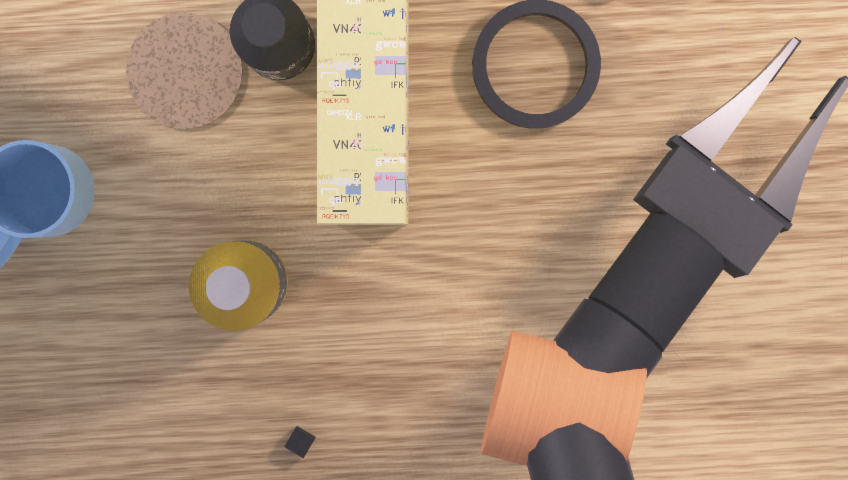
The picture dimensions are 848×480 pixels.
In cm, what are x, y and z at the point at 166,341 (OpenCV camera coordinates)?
(-19.6, 7.7, 180.7)

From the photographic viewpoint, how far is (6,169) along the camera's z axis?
1.78 m

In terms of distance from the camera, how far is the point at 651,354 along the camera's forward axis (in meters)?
1.62

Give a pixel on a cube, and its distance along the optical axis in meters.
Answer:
(300,442), 1.791 meters

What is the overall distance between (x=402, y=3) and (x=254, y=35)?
15.4 cm

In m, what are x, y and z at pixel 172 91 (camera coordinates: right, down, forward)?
(-0.190, -0.112, 1.802)

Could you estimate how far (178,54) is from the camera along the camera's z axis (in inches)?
70.93

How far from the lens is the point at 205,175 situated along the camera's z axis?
1.81m

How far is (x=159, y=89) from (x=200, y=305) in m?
0.21

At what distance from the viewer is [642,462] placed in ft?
5.93

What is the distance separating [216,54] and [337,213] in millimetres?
327

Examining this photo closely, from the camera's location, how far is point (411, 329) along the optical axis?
180.7cm

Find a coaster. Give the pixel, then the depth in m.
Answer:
(183, 71), 1.802 m

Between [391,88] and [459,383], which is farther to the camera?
[459,383]

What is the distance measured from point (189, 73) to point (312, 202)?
0.14m

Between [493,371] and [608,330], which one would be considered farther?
[493,371]

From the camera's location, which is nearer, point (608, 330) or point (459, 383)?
point (608, 330)

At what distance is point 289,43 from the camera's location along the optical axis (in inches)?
65.48

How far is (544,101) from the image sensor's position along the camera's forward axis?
1.81 m
